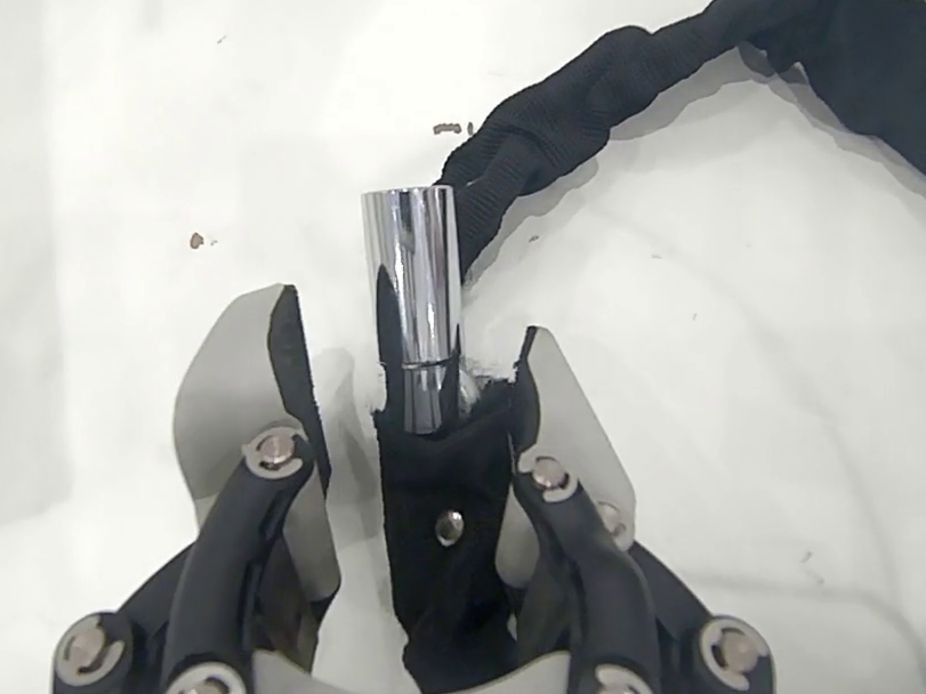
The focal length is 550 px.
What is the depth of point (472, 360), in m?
0.139
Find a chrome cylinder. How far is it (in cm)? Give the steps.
Pixel: (409, 267)
Opposite edges: (406, 189), (428, 433)
Span in pixels = √((428 - 406)² + (433 - 189)²) = 245 px
Actual span ≈ 4.9 cm
Depth = focal length × actual span / span in pixels = 550 × 4.9 / 245 = 11.0 cm
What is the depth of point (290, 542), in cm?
8.2
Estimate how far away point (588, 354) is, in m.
0.134
